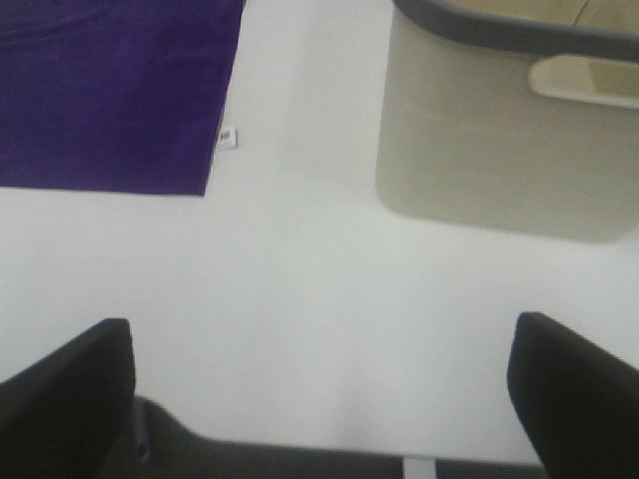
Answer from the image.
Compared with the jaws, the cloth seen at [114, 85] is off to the left.
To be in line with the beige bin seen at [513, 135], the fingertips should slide 0.118 m right.
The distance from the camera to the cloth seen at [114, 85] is 0.482 m.
